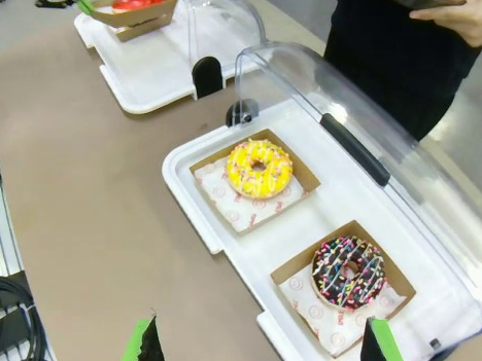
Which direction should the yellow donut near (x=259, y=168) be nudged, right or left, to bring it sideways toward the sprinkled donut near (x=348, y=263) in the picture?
right

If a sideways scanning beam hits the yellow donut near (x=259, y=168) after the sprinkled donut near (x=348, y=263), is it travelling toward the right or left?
left

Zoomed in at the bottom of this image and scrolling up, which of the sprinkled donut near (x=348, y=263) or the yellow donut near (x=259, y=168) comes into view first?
the sprinkled donut

